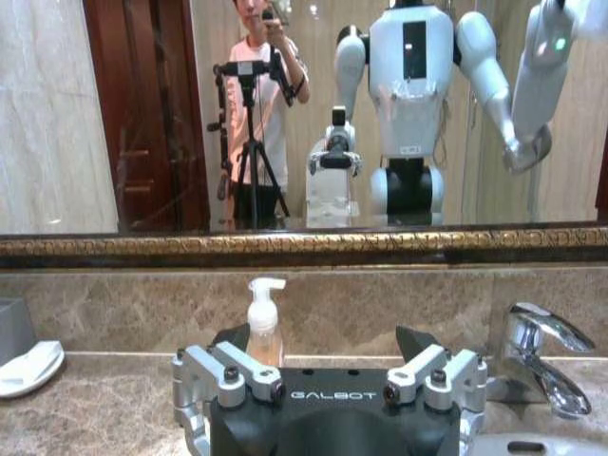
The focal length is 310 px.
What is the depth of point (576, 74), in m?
1.66
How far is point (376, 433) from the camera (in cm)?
9.8
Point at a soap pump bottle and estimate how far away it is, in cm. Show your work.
Position in the image: (264, 347)
Edge pixels: (248, 321), (277, 322)
Size in the image = sqrt((277 - 248)^2 + (322 - 321)^2) = 29 px
True size ≈ 3.8 cm
Distance = focal length * true size / size in the image = 310 * 3.8 / 29 = 40.6 cm
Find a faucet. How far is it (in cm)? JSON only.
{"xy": [522, 379], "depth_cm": 38.1}
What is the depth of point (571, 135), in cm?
169.6
